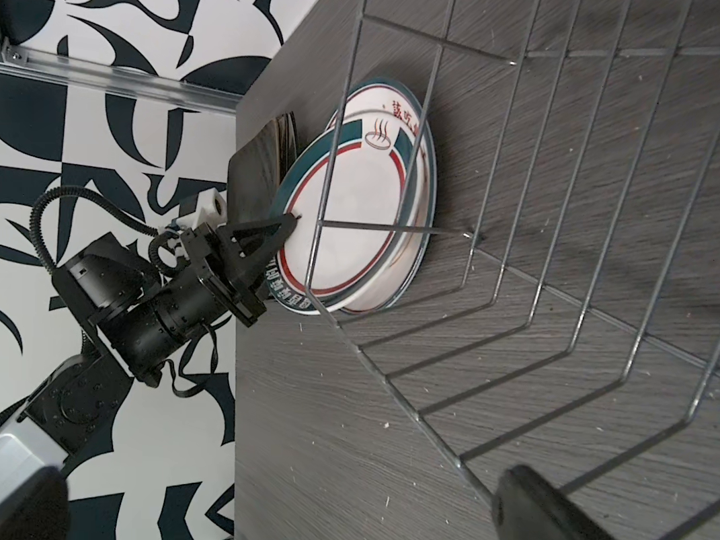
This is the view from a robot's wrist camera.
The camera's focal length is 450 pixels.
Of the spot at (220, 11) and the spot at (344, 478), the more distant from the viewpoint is the spot at (220, 11).
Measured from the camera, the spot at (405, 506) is 38.9 cm away.
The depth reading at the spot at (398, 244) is 34.5 cm.
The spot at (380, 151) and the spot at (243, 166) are 29.9 cm apart.
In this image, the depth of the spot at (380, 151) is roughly 39.8 cm.
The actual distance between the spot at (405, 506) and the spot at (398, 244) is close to 20.0 cm.
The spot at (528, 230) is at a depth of 29.8 cm.
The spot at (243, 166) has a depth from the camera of 62.7 cm.
